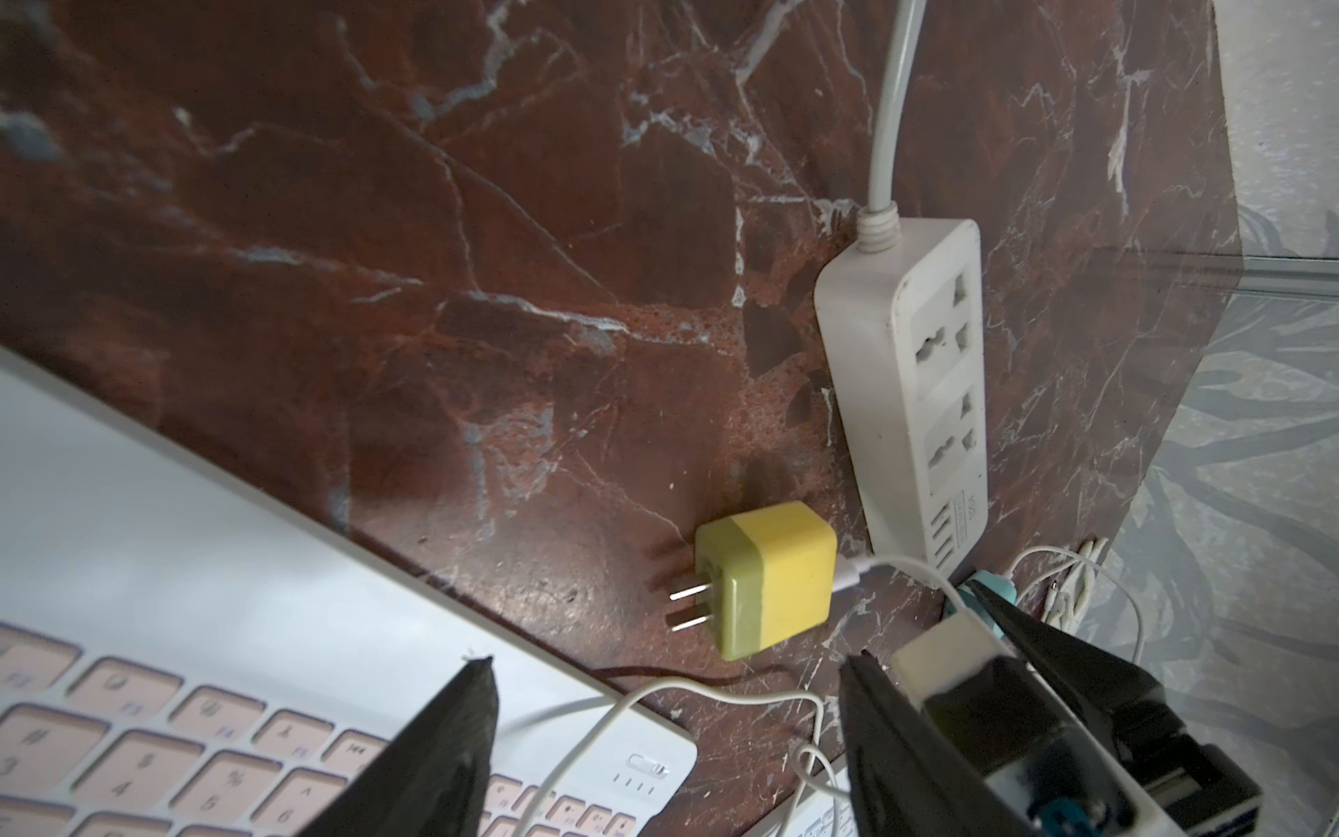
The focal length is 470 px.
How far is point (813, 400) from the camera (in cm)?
18.5
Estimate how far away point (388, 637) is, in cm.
11.8
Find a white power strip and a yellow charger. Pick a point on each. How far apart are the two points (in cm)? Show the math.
White power strip: at (912, 391), depth: about 16.3 cm
Yellow charger: at (761, 579), depth: about 15.5 cm
Gap across the image: about 8.0 cm
Depth gap = 16.3 - 15.5 = 0.8 cm
Total distance = sqrt(gap across the image^2 + depth gap^2) = sqrt(8.0^2 + 0.8^2) = 8.0 cm
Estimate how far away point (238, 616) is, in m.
0.10
